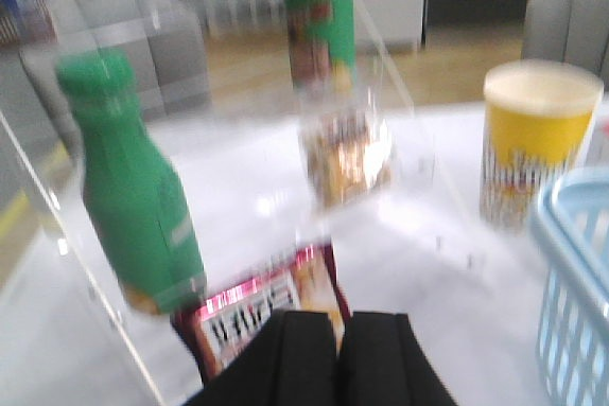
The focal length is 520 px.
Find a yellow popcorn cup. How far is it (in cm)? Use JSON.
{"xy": [541, 101], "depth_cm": 55.6}
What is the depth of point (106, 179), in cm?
33.8
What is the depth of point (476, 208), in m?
0.682
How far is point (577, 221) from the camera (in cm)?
41.3
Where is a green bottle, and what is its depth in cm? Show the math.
Location: (133, 193)
Edge pixels: (75, 55), (179, 306)
Apparent size = √((179 − 75)² + (306 − 55)²) = 272 px
Physical size ≈ 18.8 cm
Distance = focal length × physical size / apparent size = 520 × 18.8 / 272 = 35.9 cm
